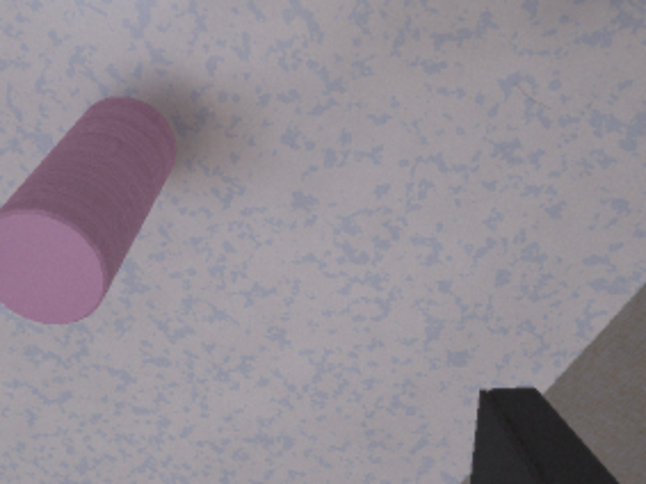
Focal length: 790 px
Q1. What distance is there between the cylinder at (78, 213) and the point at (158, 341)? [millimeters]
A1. Approximately 128 mm

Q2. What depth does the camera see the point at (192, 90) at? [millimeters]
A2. Approximately 261 mm

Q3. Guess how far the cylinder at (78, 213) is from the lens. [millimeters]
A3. Approximately 197 mm

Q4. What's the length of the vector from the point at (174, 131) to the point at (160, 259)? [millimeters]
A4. Approximately 54 mm

